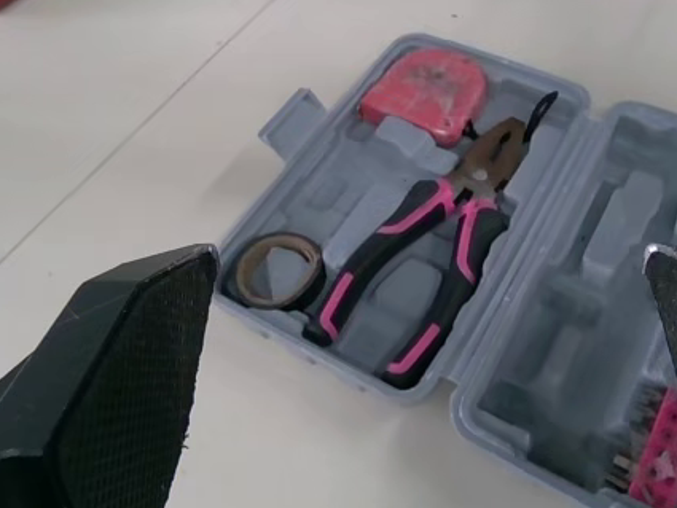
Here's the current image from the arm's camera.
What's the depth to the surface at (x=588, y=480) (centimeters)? 23 cm from the camera.
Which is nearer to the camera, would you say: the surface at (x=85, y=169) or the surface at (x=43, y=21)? Going with the surface at (x=85, y=169).
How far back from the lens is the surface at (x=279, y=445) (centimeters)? About 26 cm.
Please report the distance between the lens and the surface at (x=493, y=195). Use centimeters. Roughly 30 cm.
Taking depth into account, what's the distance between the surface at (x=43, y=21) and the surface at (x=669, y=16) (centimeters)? It's about 44 cm.
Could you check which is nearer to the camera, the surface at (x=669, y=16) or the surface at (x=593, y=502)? The surface at (x=593, y=502) is nearer.
